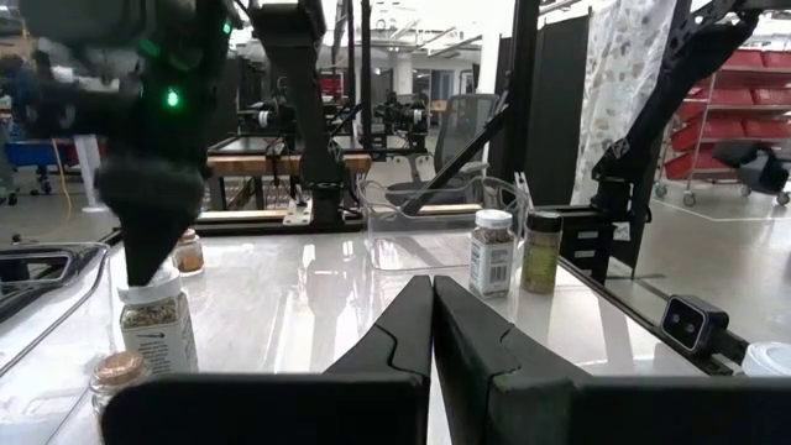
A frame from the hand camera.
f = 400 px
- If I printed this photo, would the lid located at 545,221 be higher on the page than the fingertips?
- Yes.
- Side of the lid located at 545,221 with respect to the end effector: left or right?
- From what I can see, right.
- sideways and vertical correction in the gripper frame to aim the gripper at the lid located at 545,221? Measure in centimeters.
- The in-plane displacement from the gripper axis to the lid located at 545,221 amounts to 18 cm right and 12 cm down.
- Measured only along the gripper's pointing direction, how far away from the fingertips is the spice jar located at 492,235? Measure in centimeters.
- 37 cm in the pointing direction.
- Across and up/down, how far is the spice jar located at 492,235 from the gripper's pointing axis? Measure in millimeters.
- It's 107 mm right and 128 mm down in the gripper's frame.
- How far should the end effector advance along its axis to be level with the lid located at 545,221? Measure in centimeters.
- Estimated 39 cm.
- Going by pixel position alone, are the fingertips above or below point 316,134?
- The fingertips appear below point 316,134 in the photo.
